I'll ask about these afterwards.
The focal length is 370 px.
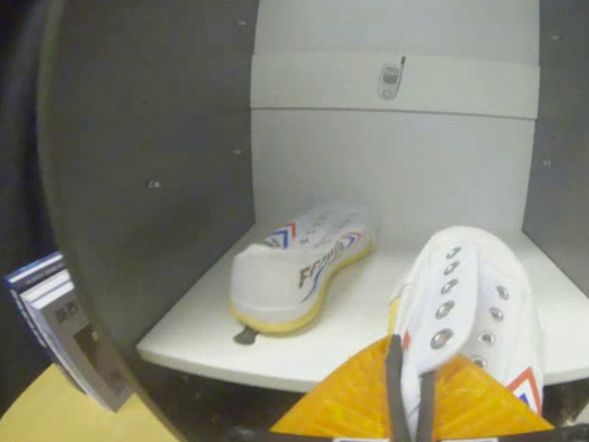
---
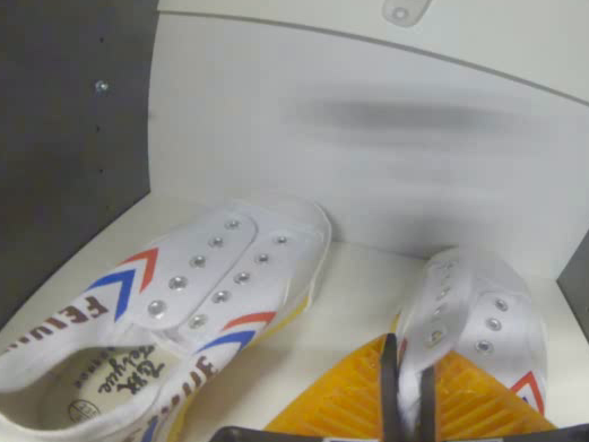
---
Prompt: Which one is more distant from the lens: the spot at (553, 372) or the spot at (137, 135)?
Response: The spot at (137, 135)

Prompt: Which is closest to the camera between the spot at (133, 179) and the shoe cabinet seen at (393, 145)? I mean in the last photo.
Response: The shoe cabinet seen at (393, 145)

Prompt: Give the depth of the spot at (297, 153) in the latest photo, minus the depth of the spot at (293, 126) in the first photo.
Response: -183 millimeters

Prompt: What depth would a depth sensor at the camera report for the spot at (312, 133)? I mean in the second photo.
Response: 230 millimeters

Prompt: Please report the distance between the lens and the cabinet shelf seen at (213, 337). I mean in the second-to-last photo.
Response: 253 millimeters

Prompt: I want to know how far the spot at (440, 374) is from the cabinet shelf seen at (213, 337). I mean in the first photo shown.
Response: 183 millimeters

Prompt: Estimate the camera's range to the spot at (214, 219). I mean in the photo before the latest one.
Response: 368 millimeters

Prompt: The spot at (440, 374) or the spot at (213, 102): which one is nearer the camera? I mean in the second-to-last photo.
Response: The spot at (440, 374)

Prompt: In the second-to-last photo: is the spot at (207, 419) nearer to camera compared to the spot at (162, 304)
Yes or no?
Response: No

